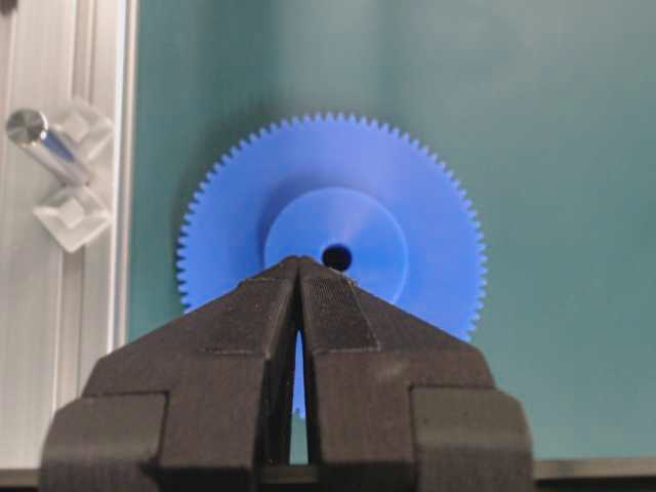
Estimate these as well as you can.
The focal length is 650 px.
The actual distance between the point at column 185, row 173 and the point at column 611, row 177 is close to 189 mm.
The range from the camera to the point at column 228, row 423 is 88 mm.
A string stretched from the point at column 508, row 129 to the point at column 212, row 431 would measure 241 mm.
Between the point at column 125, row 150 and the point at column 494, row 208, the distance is 157 mm.
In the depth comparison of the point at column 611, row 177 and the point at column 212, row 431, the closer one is the point at column 212, row 431.
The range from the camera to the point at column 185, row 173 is 275 mm.
